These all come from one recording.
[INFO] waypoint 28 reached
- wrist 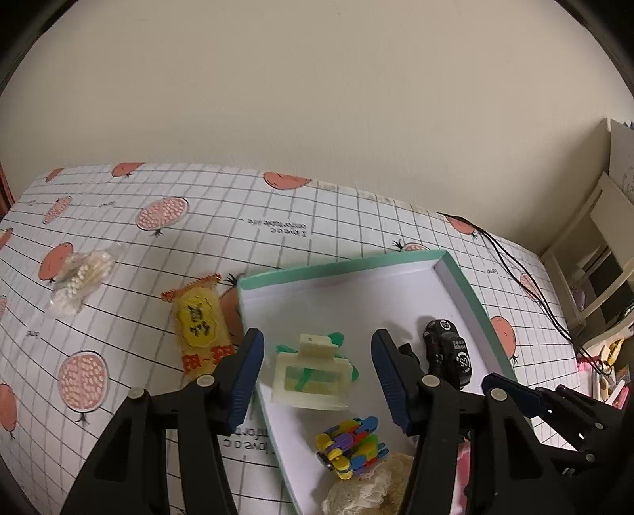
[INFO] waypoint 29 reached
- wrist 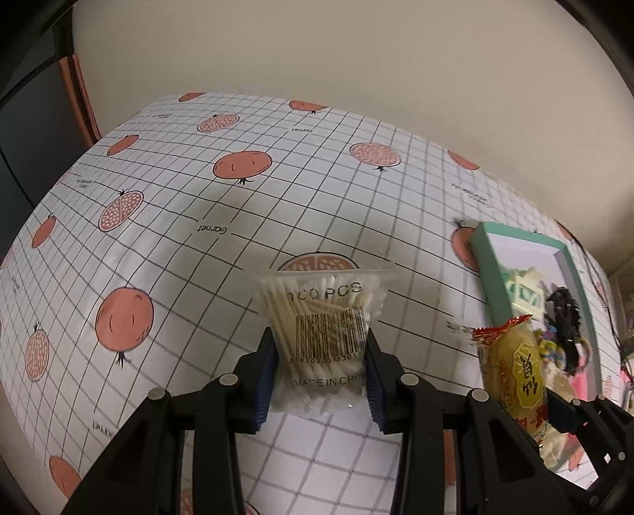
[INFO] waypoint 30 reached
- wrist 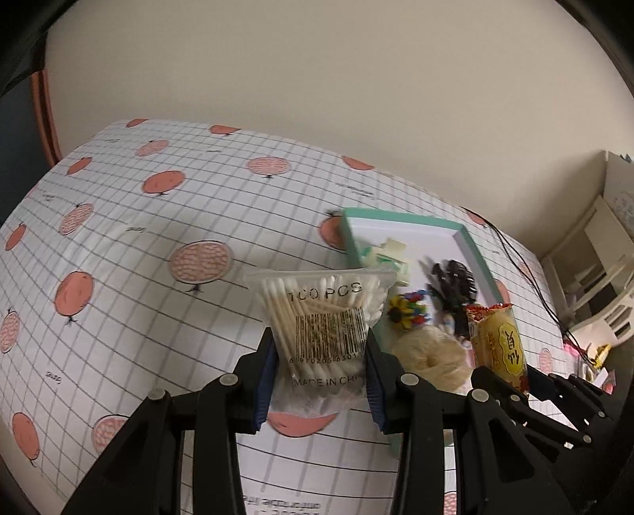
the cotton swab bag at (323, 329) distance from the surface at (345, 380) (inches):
1.0
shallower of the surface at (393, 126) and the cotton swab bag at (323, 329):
cotton swab bag at (323, 329)
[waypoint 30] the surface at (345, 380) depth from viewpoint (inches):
3.8
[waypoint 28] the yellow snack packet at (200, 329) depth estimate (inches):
6.2
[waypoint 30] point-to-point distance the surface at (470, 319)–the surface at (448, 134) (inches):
16.8
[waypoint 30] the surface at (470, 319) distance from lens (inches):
6.2
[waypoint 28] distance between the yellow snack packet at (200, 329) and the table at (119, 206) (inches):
9.7
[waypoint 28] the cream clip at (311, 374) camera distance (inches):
5.9
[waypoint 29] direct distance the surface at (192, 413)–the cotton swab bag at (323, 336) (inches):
2.5
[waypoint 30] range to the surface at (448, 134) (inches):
15.3
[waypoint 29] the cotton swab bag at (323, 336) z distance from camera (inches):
4.2
